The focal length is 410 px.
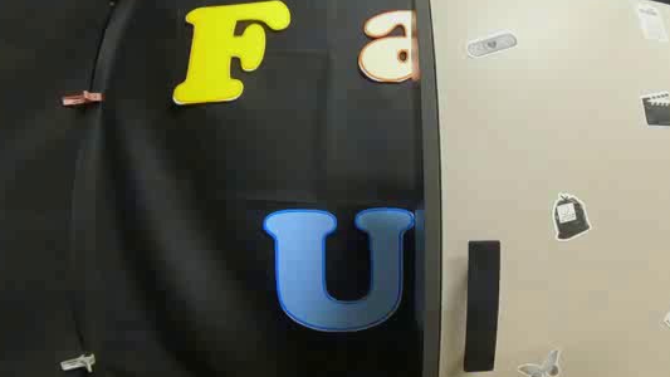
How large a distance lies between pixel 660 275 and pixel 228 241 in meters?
0.791

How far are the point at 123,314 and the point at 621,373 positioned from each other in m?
0.967

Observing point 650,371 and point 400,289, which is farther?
point 400,289

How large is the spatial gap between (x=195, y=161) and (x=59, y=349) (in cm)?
57.7

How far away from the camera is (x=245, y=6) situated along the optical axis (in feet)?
2.995

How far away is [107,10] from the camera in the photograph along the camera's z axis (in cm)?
86.9

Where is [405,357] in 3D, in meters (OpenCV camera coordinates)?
(0.149, 0.424, 0.820)

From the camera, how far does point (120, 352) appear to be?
0.808 m

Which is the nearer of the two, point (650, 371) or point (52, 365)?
point (650, 371)

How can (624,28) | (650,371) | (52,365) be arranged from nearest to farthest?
(650,371) → (624,28) → (52,365)

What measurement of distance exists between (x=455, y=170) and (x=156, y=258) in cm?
73.2

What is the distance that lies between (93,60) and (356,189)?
757 mm

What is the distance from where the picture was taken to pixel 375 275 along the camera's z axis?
2.726 ft

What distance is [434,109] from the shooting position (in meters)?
0.391

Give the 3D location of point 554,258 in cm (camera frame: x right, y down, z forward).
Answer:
(21.2, 7.6, 34.8)

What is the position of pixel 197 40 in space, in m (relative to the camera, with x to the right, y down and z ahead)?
(-0.340, -0.408, 0.896)

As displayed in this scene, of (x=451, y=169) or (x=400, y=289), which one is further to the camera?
(x=400, y=289)

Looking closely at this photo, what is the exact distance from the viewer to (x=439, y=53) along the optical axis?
395mm

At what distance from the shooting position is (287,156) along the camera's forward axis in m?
0.874

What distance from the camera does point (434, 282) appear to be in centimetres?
37.9

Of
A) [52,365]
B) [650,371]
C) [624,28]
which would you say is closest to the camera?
[650,371]

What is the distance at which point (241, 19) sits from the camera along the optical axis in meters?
0.907

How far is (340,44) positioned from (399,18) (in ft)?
0.540
